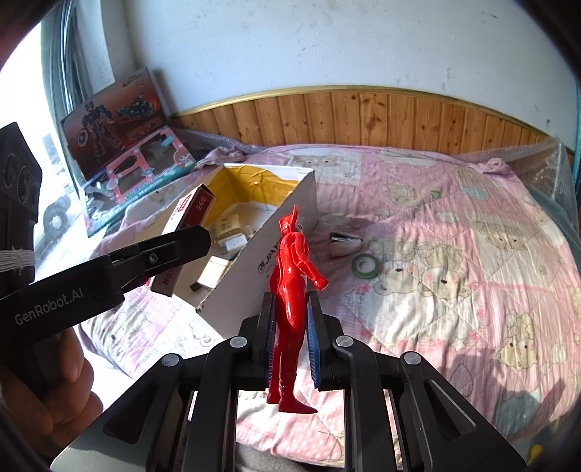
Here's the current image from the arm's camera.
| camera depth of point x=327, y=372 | 6.7cm |
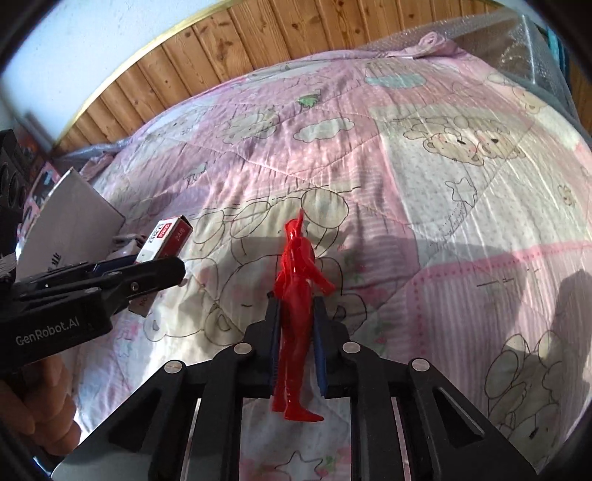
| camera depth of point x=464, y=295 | 10.7cm |
